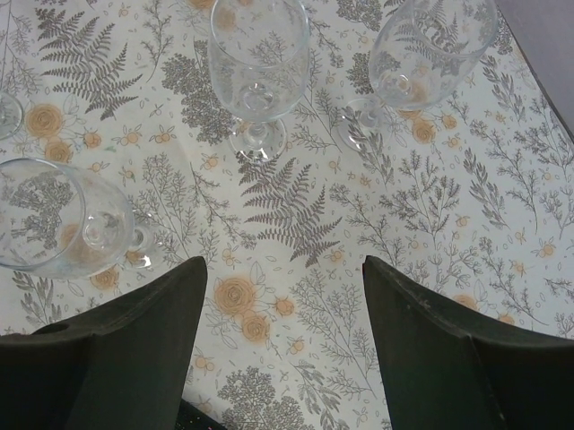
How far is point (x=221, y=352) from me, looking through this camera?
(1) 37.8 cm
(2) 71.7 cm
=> (1) 37.8 cm
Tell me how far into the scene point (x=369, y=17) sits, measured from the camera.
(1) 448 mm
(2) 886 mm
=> (1) 448 mm
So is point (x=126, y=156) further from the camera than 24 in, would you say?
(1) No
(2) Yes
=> (1) No
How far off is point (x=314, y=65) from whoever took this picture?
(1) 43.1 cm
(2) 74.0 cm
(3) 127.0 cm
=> (1) 43.1 cm
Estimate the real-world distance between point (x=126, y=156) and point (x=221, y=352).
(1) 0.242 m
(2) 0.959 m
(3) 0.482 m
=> (1) 0.242 m
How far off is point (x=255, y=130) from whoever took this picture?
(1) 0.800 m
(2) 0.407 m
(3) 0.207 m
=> (2) 0.407 m
